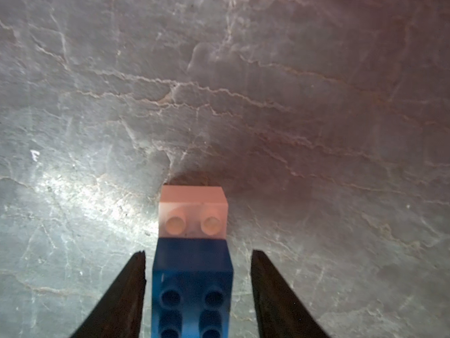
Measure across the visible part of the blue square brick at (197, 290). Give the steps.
Physical size ≈ 3.1 cm
Endpoints: (152, 290), (231, 291)
Apparent size = √((231 − 152)² + (291 − 290)²) = 79 px
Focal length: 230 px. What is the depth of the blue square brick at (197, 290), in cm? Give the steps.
Distance from the camera = focal length × physical size / apparent size = 230 × 3.1 / 79 = 9.0 cm
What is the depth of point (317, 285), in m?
0.138
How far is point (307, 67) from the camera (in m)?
0.112
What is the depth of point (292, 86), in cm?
11.4
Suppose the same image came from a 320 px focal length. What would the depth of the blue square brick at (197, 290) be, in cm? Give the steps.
Distance from the camera = focal length × physical size / apparent size = 320 × 3.1 / 79 = 12.6 cm
